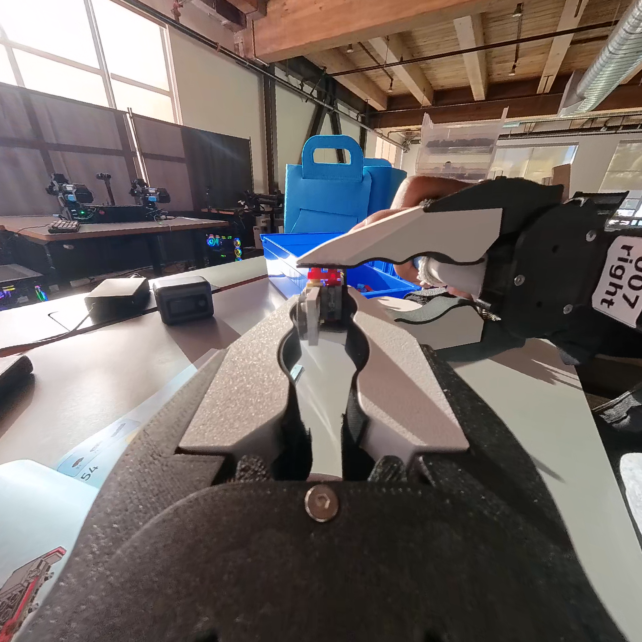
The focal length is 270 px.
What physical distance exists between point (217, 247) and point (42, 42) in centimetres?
235.4

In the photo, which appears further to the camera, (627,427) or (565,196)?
(565,196)

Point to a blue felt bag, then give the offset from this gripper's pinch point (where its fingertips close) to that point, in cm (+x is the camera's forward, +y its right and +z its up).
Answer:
(326, 194), offset (60.4, 1.6, 33.9)

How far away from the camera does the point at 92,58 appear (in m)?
2.886

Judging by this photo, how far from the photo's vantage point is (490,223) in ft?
0.429

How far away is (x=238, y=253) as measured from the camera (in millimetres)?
3623

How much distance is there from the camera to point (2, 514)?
143 millimetres

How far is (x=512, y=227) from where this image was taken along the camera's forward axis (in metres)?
0.134

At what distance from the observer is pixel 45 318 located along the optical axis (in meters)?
0.414

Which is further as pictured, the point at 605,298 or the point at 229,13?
the point at 229,13

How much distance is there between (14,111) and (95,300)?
11.692ft

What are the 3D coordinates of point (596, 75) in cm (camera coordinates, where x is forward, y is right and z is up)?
(349.4, 356.8, 318.2)

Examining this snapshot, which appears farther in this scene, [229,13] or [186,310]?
[229,13]

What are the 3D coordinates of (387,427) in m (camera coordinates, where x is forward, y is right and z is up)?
(0.068, 0.017, -0.027)

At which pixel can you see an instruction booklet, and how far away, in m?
[34, 504], 0.150 m

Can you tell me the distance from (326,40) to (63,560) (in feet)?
16.590

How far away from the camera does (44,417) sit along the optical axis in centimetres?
24.1

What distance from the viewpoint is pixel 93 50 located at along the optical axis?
2877 mm

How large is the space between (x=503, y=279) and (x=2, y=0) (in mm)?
4542

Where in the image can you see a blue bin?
(278, 257)
